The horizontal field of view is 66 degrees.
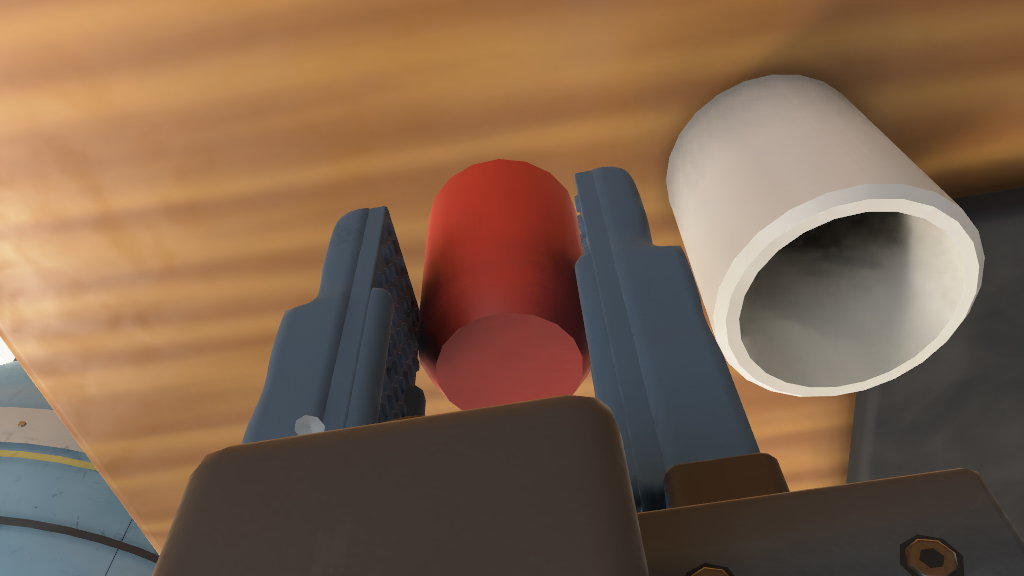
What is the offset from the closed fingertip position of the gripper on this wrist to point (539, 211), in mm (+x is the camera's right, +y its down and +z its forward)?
(9, -8, 9)

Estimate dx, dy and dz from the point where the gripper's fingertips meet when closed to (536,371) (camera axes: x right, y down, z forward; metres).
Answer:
(0.008, 0.024, -0.007)

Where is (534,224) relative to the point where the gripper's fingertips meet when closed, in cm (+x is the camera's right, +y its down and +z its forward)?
(0.8, -0.5, 0.3)

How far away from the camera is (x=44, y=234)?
31.4 centimetres

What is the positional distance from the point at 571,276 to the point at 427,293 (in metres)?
0.028

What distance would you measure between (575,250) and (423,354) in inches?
1.51

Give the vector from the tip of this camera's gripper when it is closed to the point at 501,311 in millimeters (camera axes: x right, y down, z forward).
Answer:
(2, 12, -15)

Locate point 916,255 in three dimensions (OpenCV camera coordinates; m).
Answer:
(0.133, -0.011, 0.261)

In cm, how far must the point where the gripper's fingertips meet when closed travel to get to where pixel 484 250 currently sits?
0.5

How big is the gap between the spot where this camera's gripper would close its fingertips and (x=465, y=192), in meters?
0.022

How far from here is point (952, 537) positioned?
0.216ft

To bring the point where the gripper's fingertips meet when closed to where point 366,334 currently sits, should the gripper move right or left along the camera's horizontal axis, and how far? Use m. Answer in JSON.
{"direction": "left", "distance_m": 0.018}

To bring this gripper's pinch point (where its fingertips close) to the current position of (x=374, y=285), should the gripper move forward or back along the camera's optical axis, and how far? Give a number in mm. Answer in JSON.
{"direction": "back", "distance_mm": 27}

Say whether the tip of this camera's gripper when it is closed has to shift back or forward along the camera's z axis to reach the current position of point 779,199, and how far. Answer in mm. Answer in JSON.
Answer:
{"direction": "forward", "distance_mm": 68}

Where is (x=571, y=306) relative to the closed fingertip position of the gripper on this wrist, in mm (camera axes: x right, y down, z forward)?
(15, 11, -10)

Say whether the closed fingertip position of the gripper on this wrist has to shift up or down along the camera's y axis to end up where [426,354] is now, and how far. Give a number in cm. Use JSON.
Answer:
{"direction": "down", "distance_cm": 2.1}

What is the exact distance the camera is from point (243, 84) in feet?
0.922

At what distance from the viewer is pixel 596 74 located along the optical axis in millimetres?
283

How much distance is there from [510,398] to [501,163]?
0.056 metres

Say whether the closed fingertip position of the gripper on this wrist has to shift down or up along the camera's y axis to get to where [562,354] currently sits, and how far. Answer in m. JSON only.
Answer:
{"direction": "down", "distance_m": 0.020}
